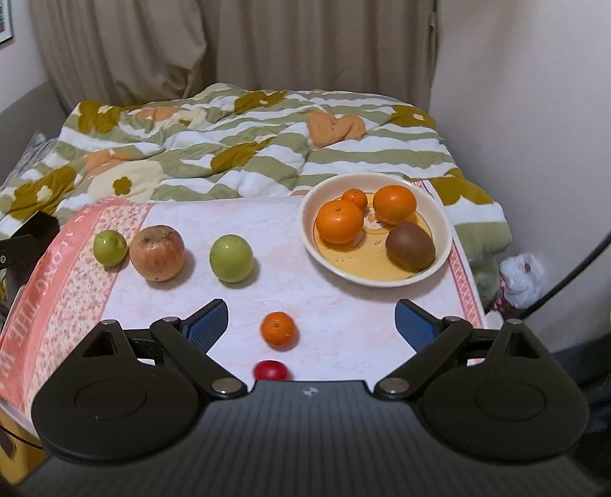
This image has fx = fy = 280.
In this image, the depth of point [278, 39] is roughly 113.8 cm.
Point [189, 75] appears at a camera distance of 113.4 cm.
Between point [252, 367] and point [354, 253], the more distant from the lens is point [354, 253].
